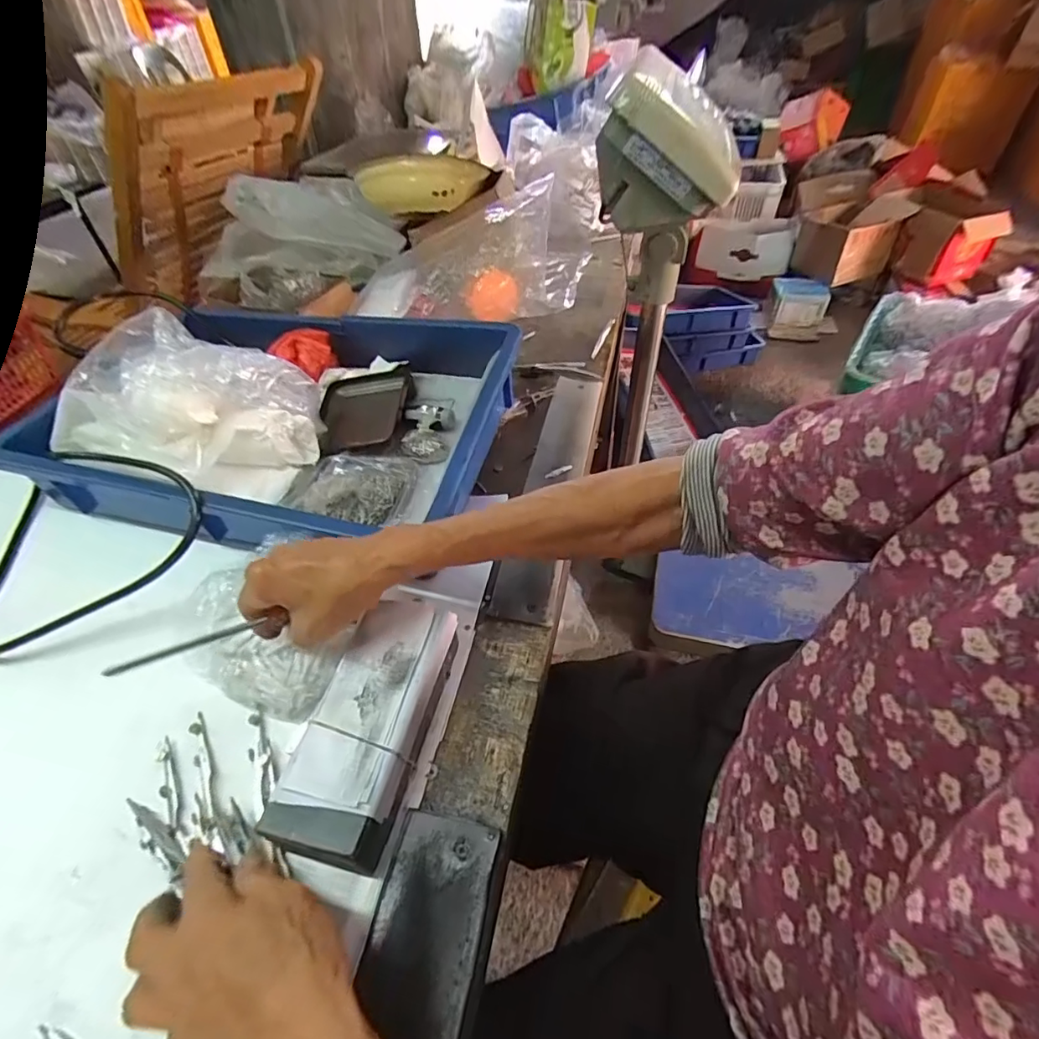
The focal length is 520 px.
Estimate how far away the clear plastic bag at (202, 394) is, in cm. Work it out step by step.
Opposite edges: (62, 387), (319, 455)
True size ≈ 24.1 cm
Apparent size = √((319 - 62)² + (455 - 387)²) = 266 px
Distance from the camera = focal length · true size / apparent size = 520 · 24.1 / 266 = 47.1 cm
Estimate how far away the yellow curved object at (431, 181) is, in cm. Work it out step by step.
Opposite edges: (354, 181), (492, 175)
True size ≈ 20.3 cm
Apparent size = √((492 - 354)² + (181 - 175)²) = 138 px
Distance from the camera = focal length · true size / apparent size = 520 · 20.3 / 138 = 76.5 cm
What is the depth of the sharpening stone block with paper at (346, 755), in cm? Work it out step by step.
Opposite edges: (412, 600), (313, 859)
True size ≈ 17.7 cm
Apparent size = √((412 - 313)² + (859 - 600)²) = 277 px
Distance from the camera = focal length · true size / apparent size = 520 · 17.7 / 277 = 33.2 cm
